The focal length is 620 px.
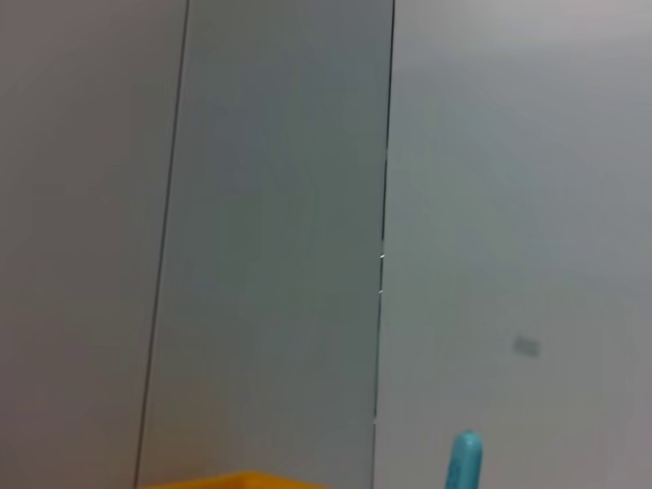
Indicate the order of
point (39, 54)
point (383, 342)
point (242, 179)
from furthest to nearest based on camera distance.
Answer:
1. point (383, 342)
2. point (242, 179)
3. point (39, 54)

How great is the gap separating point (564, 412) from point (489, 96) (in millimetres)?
414

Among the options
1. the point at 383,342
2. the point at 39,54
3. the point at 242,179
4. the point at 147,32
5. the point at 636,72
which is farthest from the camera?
the point at 383,342

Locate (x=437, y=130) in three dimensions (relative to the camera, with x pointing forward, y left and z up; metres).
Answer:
(0.868, -0.165, 0.163)

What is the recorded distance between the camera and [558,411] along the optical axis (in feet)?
2.384

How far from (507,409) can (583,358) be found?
10.8 cm

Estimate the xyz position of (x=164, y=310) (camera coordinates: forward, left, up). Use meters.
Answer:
(0.538, 0.134, -0.054)

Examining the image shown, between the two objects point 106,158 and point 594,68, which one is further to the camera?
point 594,68

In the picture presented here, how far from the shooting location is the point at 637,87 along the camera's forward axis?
0.747m

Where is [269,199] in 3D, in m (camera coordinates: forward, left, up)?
(0.667, 0.054, 0.052)

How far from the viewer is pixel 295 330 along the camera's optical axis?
0.702 meters

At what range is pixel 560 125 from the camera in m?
0.783

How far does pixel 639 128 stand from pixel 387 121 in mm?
328

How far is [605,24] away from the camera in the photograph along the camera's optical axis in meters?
0.779

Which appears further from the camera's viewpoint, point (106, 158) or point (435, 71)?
point (435, 71)

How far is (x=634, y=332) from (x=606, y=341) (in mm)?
30

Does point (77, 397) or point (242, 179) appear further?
point (242, 179)

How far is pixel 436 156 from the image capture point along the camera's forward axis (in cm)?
86.3

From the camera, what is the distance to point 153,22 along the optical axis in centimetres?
54.0

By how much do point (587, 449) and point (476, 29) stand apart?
0.561m

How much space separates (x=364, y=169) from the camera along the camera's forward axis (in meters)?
0.849

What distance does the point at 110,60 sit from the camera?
501 millimetres

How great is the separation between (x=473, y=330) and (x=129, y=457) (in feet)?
1.508
